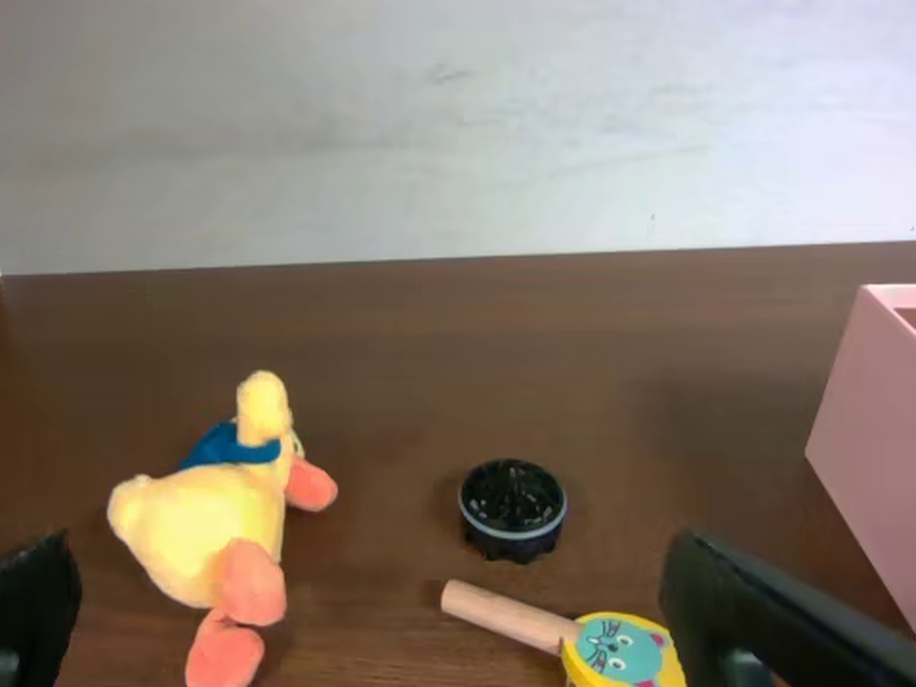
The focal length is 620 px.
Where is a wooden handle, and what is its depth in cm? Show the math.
Position in the image: (518, 621)
Opposite edges: (443, 595), (571, 640)
Apparent size = √((571 - 443)² + (640 - 595)²) = 136 px
Actual size ≈ 5.6 cm
Distance = focal length · actual size / apparent size = 620 · 5.6 / 136 = 25.5 cm
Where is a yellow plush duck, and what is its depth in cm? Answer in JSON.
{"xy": [195, 521], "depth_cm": 26.6}
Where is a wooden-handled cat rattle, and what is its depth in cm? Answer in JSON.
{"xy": [611, 647], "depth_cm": 23.8}
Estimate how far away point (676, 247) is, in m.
0.59
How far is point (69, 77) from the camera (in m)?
0.59
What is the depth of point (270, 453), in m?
0.31
